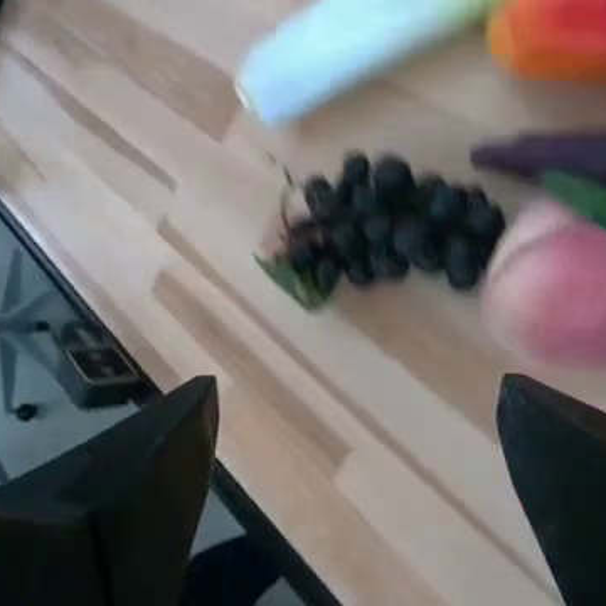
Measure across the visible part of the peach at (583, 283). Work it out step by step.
True span ~ 5.9 cm
Edge pixels: (582, 366), (585, 221)
Span in the image = sqrt((585 - 582)**2 + (366 - 221)**2) = 145 px
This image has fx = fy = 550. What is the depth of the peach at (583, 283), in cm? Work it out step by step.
Depth = focal length * true span / span in the image = 550 * 5.9 / 145 = 22.4 cm
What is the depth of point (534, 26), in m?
0.230
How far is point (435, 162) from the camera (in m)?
0.311
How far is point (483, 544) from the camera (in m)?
0.287
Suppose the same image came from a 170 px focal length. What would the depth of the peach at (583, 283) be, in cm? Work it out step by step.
Depth = focal length * true span / span in the image = 170 * 5.9 / 145 = 6.9 cm
